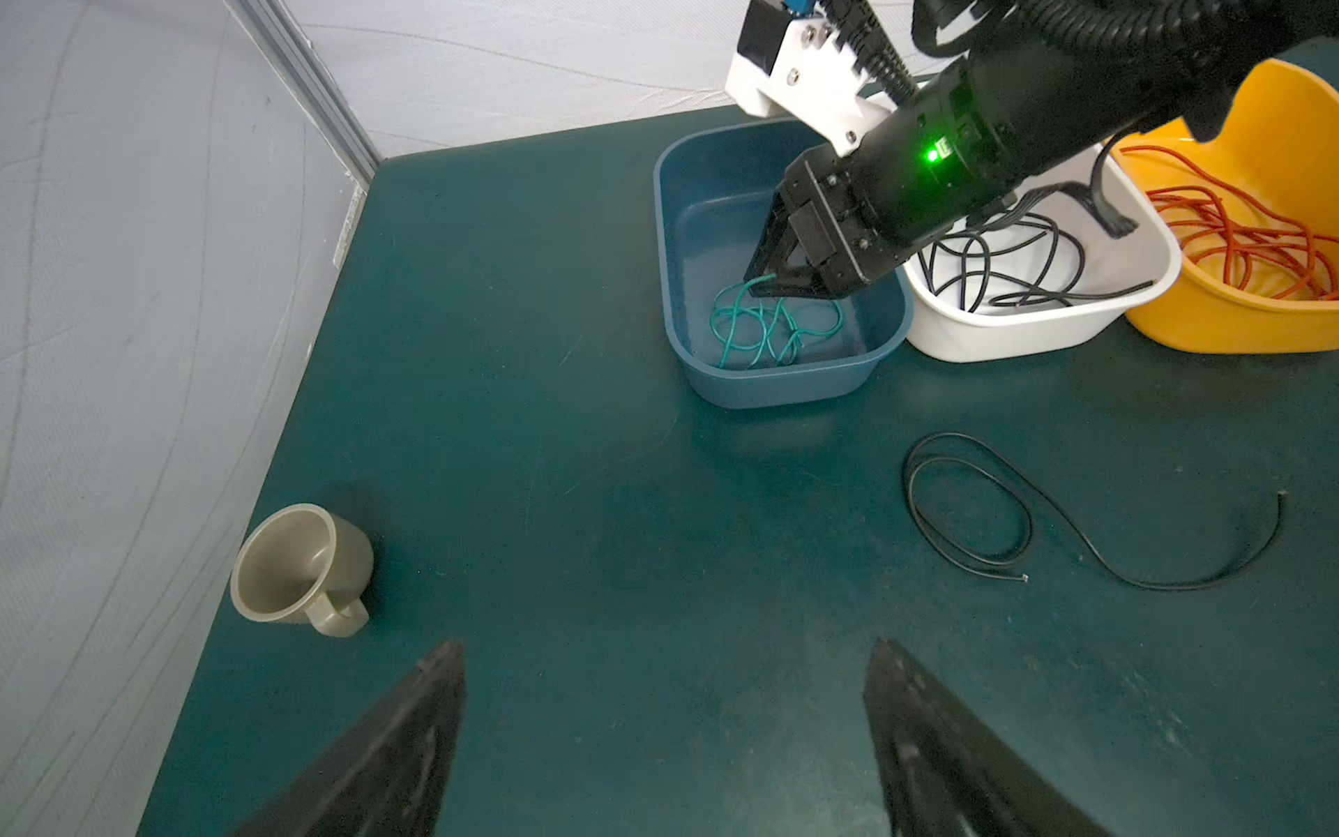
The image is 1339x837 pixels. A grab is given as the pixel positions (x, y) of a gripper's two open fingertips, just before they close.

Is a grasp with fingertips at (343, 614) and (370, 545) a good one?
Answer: No

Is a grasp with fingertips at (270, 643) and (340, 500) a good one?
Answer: Yes

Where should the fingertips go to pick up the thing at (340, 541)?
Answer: [[287, 646], [358, 506]]

